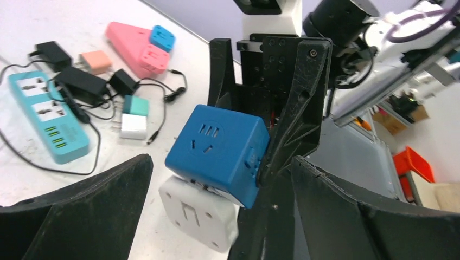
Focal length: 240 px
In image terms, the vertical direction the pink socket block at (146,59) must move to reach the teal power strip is down.
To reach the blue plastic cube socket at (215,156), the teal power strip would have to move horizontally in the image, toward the right.
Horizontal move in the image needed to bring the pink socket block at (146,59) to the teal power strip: left.
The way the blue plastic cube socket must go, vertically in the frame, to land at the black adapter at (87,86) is up.
